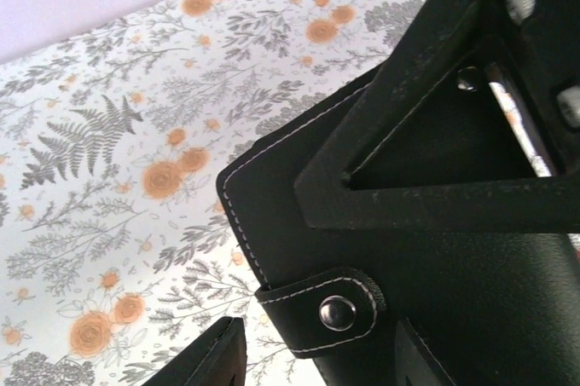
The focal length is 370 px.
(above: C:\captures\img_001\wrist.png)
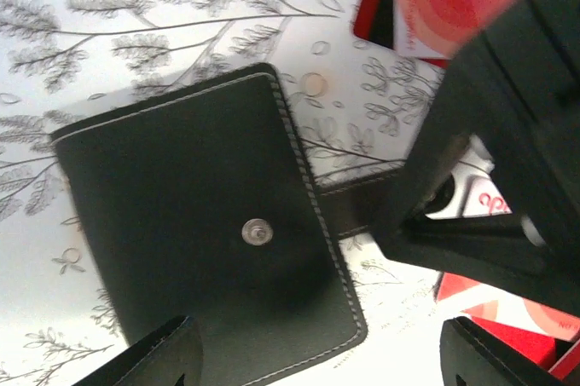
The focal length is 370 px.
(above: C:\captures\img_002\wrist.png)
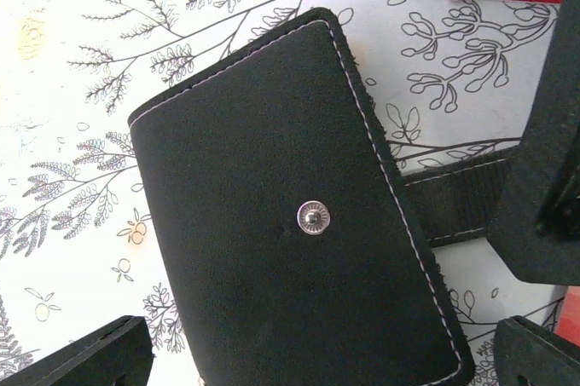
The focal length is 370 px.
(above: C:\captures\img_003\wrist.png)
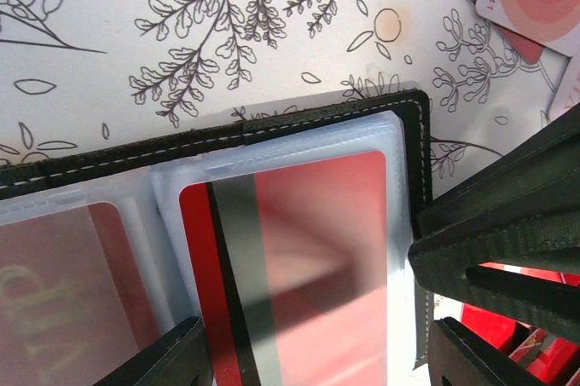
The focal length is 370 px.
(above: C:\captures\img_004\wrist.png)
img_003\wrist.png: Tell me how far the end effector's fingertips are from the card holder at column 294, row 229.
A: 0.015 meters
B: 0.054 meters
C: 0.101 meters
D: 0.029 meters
D
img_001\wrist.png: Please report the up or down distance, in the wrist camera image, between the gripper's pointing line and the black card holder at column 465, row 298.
0.014 meters up.
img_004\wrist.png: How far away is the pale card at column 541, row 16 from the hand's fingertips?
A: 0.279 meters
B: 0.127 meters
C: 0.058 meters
B
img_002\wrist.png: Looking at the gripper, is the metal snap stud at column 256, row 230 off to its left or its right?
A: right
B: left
B
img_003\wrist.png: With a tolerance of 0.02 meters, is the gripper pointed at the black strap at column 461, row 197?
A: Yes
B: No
B
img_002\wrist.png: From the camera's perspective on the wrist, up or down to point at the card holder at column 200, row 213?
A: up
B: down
A
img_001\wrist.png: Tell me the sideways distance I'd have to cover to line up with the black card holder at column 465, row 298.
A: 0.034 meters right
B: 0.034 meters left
A
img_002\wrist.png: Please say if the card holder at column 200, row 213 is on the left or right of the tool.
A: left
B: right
A
